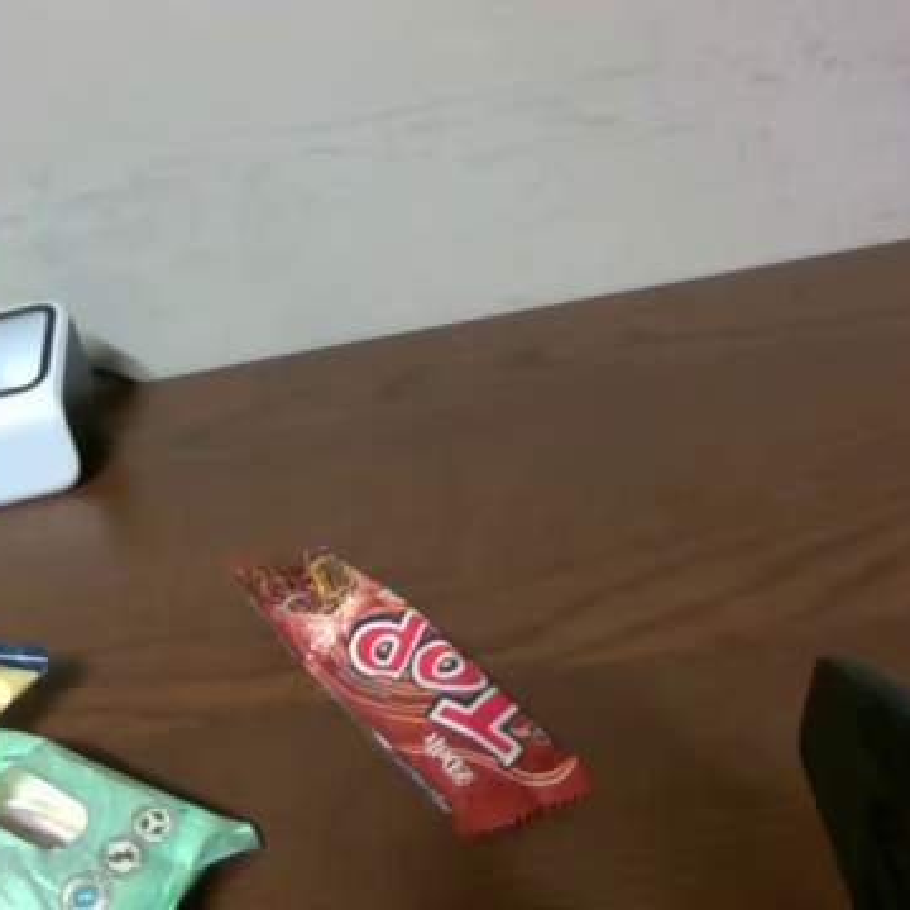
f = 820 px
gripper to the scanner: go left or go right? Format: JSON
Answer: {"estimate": "left"}
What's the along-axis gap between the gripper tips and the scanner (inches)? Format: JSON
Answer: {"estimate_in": 14.6}
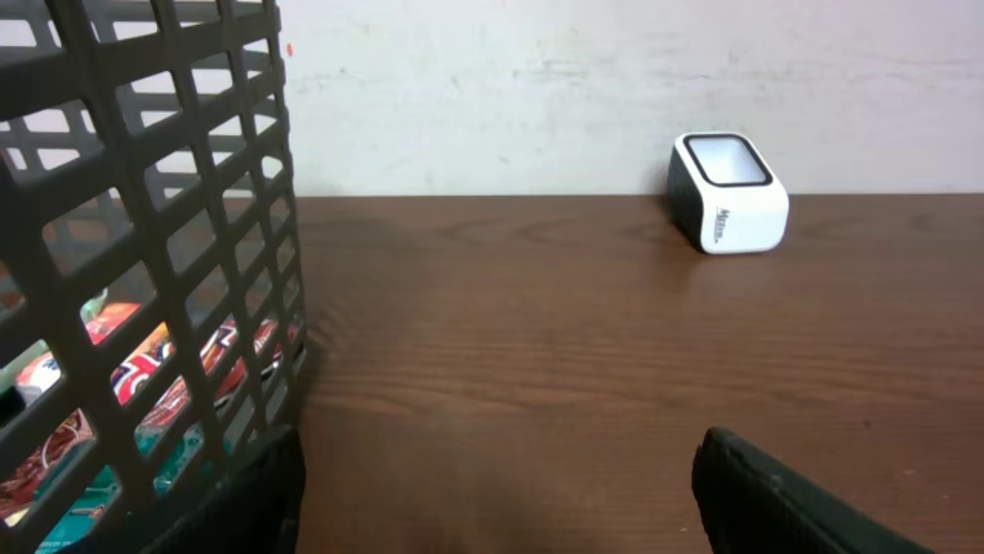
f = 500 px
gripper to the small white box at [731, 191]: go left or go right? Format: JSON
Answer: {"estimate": "right"}
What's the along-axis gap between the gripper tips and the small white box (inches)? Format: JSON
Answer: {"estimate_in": 14.9}
